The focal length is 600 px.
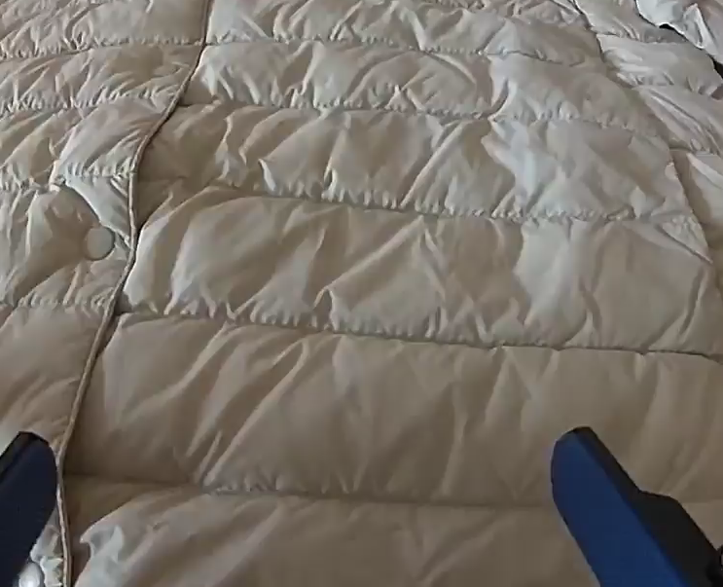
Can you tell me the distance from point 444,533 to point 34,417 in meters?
0.095

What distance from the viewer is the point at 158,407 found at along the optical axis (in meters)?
0.125

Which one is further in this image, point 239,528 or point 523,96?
point 523,96

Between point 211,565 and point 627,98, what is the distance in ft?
0.692

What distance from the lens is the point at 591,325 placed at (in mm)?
147

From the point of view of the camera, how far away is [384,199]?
168 millimetres

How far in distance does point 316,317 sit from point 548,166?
0.299 feet

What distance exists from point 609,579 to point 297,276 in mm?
100

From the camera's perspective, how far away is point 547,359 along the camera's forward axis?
0.460 feet

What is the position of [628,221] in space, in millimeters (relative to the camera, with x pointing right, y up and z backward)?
(81, 21, -168)

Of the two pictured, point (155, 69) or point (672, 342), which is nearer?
point (672, 342)

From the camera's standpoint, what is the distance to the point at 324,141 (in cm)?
17.9

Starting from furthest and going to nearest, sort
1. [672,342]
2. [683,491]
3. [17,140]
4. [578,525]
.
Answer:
[17,140]
[672,342]
[683,491]
[578,525]

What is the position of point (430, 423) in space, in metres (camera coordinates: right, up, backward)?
(0.015, -0.028, -0.128)

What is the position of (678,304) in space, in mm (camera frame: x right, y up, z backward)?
(90, -4, -153)

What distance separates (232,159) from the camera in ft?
0.558

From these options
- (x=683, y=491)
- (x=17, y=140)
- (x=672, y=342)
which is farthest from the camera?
(x=17, y=140)

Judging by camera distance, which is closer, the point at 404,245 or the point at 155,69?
the point at 404,245

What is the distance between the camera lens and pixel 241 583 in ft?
0.348

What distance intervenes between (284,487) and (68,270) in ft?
0.272

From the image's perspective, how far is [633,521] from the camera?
80mm

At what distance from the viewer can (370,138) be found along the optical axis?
181mm
